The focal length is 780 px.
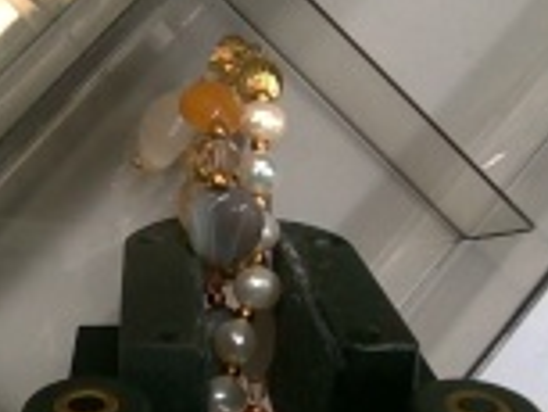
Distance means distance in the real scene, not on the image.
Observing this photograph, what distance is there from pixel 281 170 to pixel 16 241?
1.72 inches

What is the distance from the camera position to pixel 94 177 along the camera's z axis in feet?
0.389

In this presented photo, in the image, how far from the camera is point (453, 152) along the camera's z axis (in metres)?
0.138

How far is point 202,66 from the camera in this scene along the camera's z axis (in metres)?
0.126

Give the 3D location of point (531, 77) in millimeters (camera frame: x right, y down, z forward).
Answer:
(43, -22, 144)

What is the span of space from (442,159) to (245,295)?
5.6cm

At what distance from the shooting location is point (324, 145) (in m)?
0.131

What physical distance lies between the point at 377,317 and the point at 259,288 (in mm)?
17

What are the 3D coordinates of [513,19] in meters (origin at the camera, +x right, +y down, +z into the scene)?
(0.040, -0.032, 0.145)

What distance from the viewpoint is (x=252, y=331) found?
0.312 feet

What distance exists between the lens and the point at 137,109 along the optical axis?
0.122m

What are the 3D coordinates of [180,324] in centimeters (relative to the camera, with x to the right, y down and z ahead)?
(-1.0, 1.2, 8.0)

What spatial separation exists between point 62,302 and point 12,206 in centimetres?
1.7

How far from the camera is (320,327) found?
0.082m

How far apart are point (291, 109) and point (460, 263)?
0.038 metres

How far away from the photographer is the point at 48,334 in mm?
113

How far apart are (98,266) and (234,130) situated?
0.118 ft

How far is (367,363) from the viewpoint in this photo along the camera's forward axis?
0.078 metres
